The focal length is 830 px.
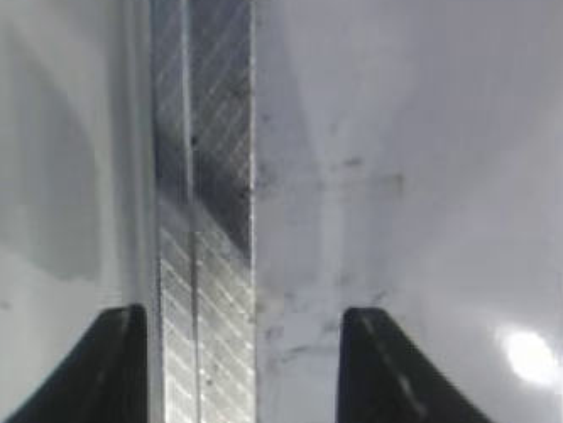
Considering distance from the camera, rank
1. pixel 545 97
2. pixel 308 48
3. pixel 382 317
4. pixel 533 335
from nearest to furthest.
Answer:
pixel 382 317 → pixel 308 48 → pixel 545 97 → pixel 533 335

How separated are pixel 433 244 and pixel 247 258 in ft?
0.127

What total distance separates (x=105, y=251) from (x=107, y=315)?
0.034 m

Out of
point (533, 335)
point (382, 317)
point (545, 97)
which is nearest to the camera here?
point (382, 317)

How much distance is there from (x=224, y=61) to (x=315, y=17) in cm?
1.7

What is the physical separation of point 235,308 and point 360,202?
30 millimetres

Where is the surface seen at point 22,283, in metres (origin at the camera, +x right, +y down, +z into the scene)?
(-0.044, 0.012, 0.141)

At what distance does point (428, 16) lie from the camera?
0.480ft

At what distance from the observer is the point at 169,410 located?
156 mm

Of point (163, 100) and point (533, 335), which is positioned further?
point (533, 335)

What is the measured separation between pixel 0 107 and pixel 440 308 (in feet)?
0.314

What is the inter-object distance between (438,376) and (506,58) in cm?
7.7

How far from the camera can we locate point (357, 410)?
0.109 metres

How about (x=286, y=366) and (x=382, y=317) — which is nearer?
(x=382, y=317)

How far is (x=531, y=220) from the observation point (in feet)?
0.569

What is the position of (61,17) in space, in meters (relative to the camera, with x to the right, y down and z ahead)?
(-0.034, -0.030, 0.126)

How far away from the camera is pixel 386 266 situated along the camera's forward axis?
164mm

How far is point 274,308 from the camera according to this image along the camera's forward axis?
15.8 cm

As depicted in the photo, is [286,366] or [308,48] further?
[286,366]

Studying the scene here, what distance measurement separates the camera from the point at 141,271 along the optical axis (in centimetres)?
14.8

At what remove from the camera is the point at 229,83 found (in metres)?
0.137

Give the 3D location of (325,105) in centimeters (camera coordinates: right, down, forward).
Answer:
(0.8, -1.9, 14.6)

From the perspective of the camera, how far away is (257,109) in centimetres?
14.1
